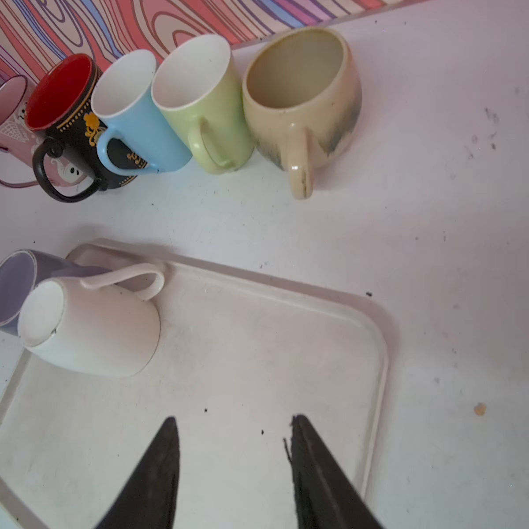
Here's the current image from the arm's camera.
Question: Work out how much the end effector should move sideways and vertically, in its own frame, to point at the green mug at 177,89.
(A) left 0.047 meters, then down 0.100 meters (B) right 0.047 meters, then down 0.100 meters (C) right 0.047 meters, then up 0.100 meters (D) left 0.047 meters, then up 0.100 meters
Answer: D

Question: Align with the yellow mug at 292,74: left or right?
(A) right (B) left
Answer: A

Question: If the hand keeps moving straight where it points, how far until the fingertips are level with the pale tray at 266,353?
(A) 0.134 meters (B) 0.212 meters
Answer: A

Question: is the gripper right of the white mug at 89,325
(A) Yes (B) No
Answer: A

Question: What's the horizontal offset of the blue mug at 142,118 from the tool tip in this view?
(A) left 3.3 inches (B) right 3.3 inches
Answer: A

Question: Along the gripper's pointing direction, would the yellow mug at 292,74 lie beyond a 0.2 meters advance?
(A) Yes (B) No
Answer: A

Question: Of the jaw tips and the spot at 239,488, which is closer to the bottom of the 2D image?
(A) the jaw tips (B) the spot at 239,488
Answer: B

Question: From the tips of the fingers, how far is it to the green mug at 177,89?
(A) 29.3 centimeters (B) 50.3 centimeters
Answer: A

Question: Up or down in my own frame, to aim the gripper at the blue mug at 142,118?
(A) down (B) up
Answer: B

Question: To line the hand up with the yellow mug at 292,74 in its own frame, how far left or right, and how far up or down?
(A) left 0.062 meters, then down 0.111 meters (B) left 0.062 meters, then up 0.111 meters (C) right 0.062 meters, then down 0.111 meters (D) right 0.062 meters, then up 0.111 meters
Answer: D

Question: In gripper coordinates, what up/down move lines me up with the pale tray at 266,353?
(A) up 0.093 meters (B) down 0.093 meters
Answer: B

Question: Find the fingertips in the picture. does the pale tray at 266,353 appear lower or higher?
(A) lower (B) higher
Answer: B

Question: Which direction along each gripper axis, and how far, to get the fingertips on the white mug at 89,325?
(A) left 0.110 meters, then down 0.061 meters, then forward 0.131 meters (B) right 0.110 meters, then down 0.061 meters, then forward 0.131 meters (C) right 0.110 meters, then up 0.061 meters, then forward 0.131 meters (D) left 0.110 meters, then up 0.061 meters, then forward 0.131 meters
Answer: A

